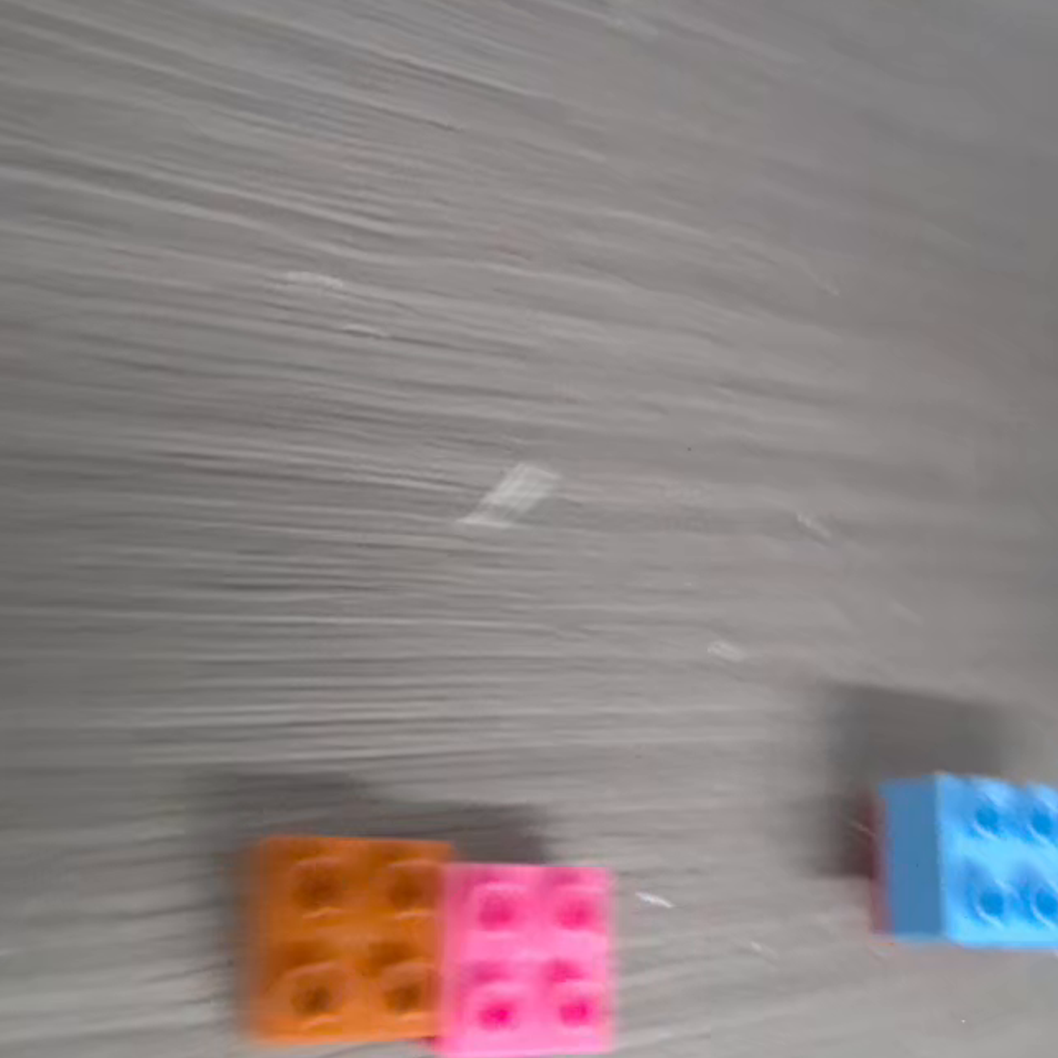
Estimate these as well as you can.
[request] If tape were laid horizontally from the left edge of the picture, which would it reach only using more tape, the orange brick at (341, 900) or the long blue studded brick at (1011, 866)?
[reply] The long blue studded brick.
[request] Reading this photo right to left, which comes first, the orange brick at (341, 900) or the long blue studded brick at (1011, 866)?
[reply] The long blue studded brick.
